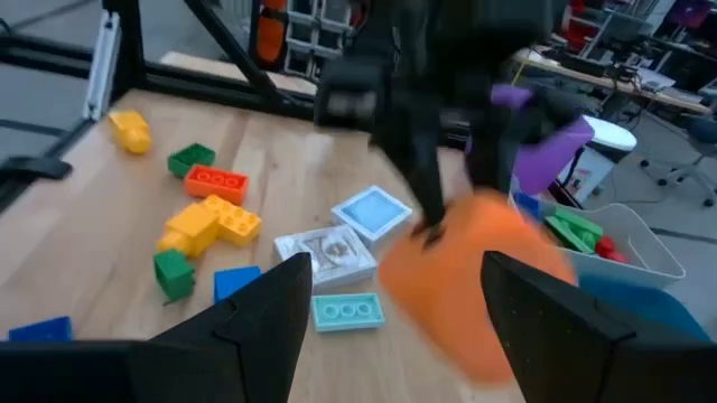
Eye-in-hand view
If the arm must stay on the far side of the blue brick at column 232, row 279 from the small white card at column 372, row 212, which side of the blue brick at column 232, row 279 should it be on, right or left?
left

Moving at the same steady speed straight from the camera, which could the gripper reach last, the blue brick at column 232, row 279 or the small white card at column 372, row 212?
the small white card

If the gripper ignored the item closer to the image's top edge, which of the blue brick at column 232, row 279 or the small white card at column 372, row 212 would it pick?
the blue brick

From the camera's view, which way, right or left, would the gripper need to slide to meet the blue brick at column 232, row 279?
left

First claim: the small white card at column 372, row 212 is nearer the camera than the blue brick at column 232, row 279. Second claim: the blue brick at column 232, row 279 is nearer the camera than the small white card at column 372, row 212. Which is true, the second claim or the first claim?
the second claim

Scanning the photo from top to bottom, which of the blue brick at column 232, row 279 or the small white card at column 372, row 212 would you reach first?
the small white card

